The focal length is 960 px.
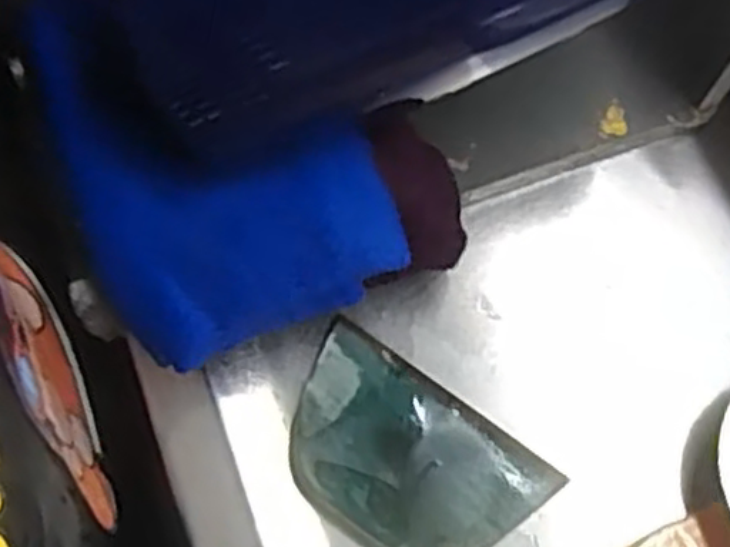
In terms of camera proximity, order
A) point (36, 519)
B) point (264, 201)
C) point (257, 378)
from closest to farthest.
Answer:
1. point (36, 519)
2. point (264, 201)
3. point (257, 378)

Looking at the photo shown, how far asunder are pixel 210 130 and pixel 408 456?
130mm

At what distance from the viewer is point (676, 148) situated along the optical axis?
38.1 cm

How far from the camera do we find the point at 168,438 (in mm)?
346

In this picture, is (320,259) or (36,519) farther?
(320,259)

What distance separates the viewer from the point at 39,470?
0.940 ft

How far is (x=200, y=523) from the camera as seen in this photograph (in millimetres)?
334

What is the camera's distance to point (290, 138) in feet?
1.003

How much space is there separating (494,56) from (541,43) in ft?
0.051

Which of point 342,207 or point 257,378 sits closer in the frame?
point 342,207

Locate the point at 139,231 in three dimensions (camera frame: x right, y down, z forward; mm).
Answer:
(-73, -14, 311)

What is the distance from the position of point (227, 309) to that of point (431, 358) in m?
0.084

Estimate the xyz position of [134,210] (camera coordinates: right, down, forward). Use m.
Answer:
(-0.074, -0.020, 0.311)

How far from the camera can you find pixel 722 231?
37.1 centimetres

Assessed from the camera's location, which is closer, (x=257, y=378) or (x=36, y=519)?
(x=36, y=519)

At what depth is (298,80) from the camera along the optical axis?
11.79 inches

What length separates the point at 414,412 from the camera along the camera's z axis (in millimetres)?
341

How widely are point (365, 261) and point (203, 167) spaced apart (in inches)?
2.38

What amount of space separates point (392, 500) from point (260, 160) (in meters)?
0.124

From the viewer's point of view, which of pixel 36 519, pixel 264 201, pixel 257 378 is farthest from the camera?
pixel 257 378

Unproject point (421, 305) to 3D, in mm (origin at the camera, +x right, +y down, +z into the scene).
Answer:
(21, 12, 360)

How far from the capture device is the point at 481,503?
0.330 m
